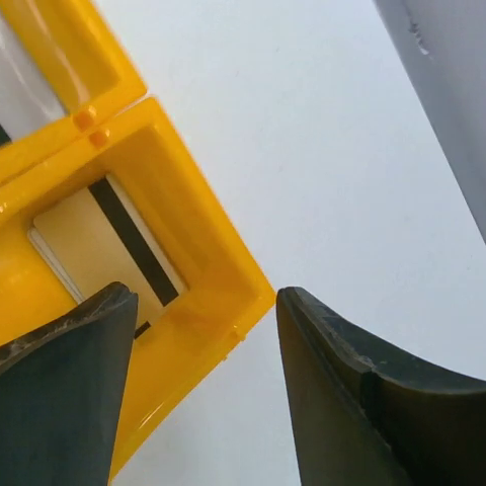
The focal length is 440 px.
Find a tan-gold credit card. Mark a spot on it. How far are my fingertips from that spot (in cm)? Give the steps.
Where the fingertips would meet: pixel (204, 295), depth: about 14.9 cm
Tan-gold credit card: pixel (91, 237), depth: about 25.0 cm
Forward = object depth - fingertip depth = 25.0 - 14.9 = 10.1 cm
Right of the fingertips: about -6.7 cm
Down from the fingertips: about -2.0 cm
Total distance = sqrt(forward^2 + right^2 + down^2) = sqrt(10.1^2 + (-6.7)^2 + (-2.0)^2) = 12.3 cm
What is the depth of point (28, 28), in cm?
21.9
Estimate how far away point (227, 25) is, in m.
0.314
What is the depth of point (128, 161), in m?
0.239
